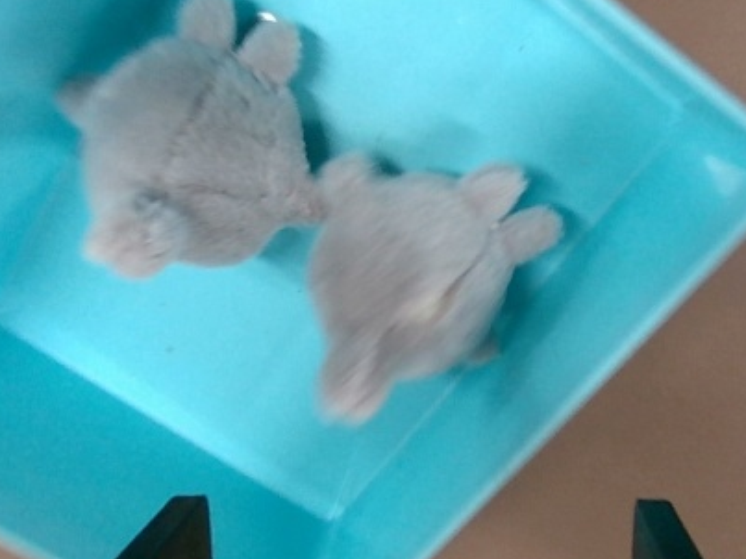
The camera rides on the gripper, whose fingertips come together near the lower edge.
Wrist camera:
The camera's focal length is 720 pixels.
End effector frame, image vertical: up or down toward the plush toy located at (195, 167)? Up.
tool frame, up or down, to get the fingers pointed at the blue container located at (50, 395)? Down.
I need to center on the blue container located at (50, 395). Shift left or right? Left.
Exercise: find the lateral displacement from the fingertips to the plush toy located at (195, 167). Left 0.092 m.
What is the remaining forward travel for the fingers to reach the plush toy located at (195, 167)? 0.114 m.
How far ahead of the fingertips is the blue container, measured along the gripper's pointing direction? 0.201 m.
